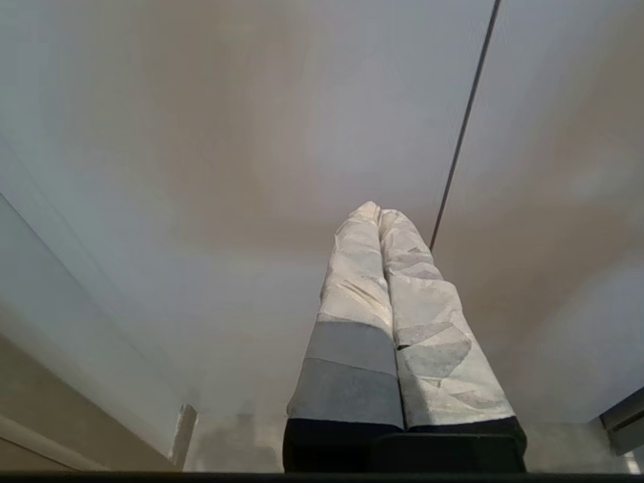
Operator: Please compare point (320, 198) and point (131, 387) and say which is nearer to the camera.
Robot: Point (320, 198)
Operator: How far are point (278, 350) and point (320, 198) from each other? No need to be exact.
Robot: 40 cm
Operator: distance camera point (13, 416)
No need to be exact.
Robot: 50 cm
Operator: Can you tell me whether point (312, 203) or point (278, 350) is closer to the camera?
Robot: Point (312, 203)
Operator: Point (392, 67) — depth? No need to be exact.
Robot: 35 cm
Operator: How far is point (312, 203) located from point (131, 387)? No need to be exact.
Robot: 54 cm
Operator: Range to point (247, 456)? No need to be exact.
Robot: 104 cm
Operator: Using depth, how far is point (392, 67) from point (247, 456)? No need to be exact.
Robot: 98 cm
